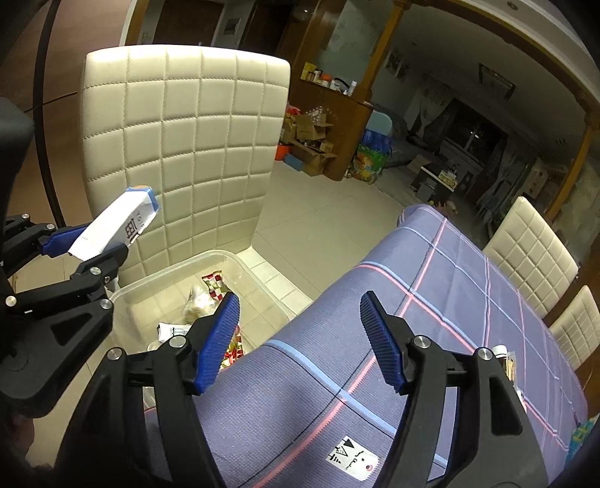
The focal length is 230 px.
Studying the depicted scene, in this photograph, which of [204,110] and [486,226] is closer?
[204,110]

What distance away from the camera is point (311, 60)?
6.428 feet

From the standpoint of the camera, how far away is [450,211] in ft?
10.081

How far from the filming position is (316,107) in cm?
208.3

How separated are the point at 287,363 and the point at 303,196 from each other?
1.783 meters

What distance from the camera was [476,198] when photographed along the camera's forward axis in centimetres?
431.4

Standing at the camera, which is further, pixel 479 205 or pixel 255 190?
pixel 479 205

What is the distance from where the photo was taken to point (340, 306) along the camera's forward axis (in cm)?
22.6

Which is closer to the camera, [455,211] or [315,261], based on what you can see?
[315,261]

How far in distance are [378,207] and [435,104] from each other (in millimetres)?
4354

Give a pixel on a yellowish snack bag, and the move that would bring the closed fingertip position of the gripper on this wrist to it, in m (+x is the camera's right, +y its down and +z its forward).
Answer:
(197,304), offset (-0.188, 0.081, 0.256)

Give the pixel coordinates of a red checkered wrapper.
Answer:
(214,282)

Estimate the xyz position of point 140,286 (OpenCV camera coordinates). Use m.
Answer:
(-0.256, 0.073, 0.302)

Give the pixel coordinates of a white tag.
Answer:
(351, 458)

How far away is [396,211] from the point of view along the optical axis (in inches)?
90.40

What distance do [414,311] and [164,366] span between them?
0.870ft

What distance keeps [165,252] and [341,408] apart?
0.422 meters

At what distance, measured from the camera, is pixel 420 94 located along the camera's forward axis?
425.7 centimetres

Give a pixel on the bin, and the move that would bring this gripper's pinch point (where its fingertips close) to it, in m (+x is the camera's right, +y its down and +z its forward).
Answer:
[150,282], offset (-0.243, 0.031, 0.186)

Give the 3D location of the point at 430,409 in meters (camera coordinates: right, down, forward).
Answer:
(0.035, 0.045, 0.042)

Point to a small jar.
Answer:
(503, 357)

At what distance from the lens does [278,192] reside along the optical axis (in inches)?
71.95
